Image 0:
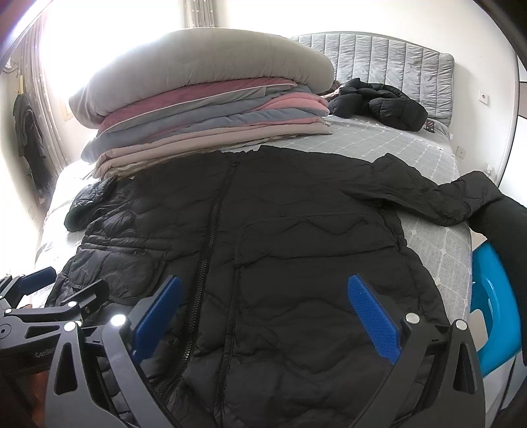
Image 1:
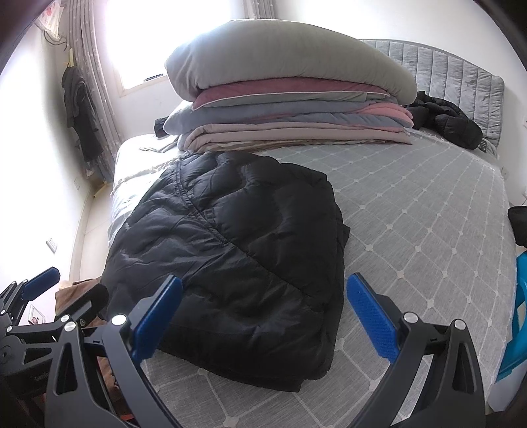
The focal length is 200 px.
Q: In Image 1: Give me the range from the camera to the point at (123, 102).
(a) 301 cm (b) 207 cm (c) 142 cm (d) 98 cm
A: (c)
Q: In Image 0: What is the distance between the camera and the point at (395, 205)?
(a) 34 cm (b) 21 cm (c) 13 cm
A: (a)
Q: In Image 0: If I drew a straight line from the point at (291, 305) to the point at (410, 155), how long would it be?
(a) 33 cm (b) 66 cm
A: (b)
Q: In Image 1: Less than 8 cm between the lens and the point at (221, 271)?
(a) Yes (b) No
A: (b)
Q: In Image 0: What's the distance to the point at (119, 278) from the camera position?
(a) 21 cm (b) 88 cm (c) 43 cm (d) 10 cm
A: (a)
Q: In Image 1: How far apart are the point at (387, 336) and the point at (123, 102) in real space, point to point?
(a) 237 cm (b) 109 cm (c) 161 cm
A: (a)
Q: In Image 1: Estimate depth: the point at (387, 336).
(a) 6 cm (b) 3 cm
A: (a)
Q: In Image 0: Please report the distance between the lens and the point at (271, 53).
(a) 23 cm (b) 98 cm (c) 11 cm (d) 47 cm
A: (d)
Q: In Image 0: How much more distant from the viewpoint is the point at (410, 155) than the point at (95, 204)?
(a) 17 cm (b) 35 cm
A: (a)
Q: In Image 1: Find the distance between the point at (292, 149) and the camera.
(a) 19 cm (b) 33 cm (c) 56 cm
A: (c)
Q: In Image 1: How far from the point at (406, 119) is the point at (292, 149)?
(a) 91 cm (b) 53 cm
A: (b)
